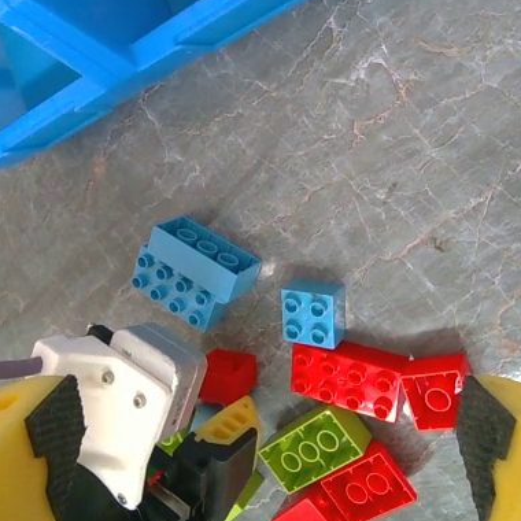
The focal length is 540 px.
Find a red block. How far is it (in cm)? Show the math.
Pixel: (357, 379)
Opposite edges: (292, 361), (399, 389)
Span in the image = √((399 - 292)² + (389 - 361)²) = 111 px
True span ≈ 6.2 cm
Depth = focal length × true span / span in the image = 540 × 6.2 / 111 = 30.2 cm
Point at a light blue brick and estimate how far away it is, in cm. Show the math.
Pixel: (313, 307)
Opposite edges: (313, 283), (313, 346)
Span in the image = 346 - 283 = 63 px
True span ≈ 3.5 cm
Depth = focal length × true span / span in the image = 540 × 3.5 / 63 = 30.0 cm
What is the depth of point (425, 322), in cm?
29.3
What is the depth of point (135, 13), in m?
0.296
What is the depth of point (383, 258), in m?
0.298
